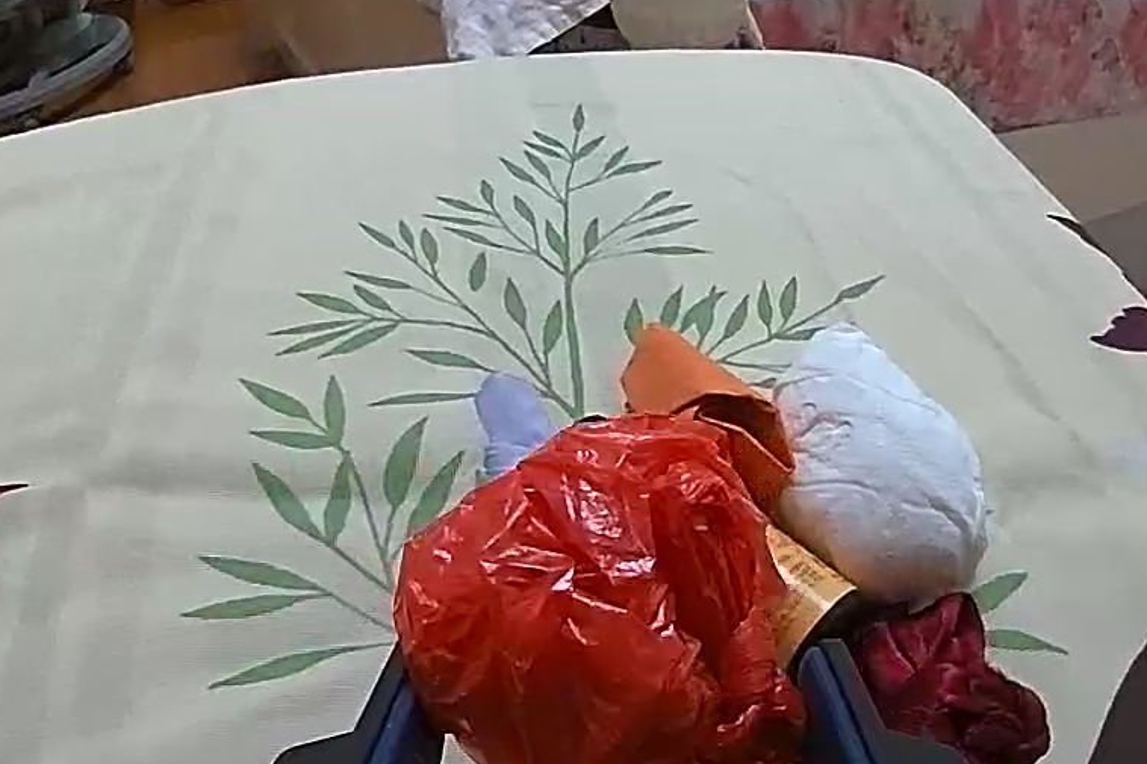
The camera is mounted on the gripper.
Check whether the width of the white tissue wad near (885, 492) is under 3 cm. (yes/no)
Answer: no
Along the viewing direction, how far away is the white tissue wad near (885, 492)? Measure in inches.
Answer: 6.8
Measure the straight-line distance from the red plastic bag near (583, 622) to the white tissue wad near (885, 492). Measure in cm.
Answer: 9.1
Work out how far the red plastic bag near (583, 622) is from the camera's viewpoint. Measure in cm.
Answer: 9.9
